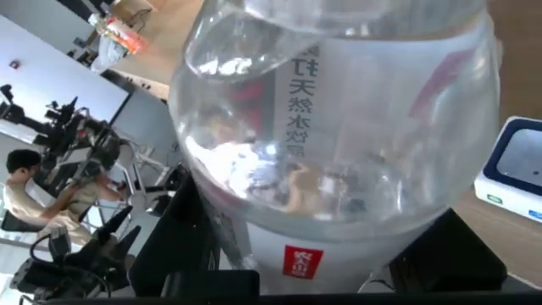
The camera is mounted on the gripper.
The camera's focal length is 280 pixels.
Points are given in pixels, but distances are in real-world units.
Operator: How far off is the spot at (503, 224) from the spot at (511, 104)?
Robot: 20.4 cm
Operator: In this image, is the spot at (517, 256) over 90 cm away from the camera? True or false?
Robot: false
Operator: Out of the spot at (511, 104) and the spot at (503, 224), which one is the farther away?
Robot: the spot at (511, 104)
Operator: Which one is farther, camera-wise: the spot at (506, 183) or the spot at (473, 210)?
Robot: the spot at (473, 210)
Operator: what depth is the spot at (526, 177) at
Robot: 34.1 cm
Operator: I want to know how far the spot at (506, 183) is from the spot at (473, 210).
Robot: 7.2 cm
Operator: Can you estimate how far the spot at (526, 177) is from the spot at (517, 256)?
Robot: 10.5 cm
